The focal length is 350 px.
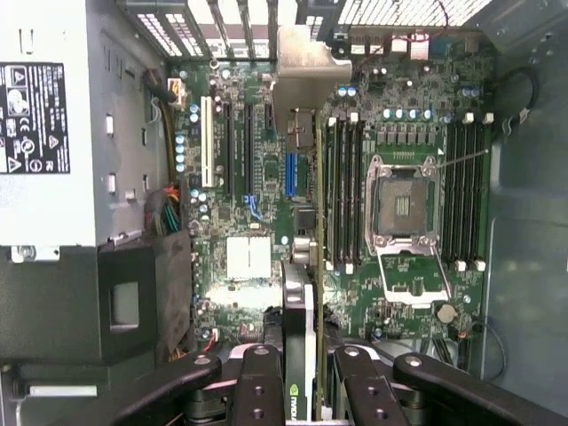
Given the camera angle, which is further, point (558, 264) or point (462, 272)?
point (462, 272)

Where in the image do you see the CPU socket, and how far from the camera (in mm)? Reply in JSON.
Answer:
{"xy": [404, 209], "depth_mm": 358}

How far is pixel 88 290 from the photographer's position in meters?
0.211

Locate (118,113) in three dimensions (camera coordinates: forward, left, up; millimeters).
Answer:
(242, 115, 73)

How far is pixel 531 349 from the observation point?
0.300 metres

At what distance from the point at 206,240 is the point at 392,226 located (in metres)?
0.191

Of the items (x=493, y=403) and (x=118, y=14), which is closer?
(x=493, y=403)

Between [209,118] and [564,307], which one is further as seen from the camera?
[209,118]

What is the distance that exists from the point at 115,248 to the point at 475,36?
0.359 meters

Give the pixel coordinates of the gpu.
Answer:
(318, 222)

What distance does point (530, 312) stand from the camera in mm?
302

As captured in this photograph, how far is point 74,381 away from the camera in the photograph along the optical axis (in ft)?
0.741

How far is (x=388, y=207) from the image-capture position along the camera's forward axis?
0.357 metres

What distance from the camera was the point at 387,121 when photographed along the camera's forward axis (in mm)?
350

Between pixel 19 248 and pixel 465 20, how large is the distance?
1.241 feet

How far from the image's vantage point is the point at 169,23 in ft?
0.853

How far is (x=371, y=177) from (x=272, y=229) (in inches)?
4.48

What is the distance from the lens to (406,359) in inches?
3.93

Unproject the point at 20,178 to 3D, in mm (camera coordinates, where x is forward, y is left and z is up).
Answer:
(205, 156, 23)
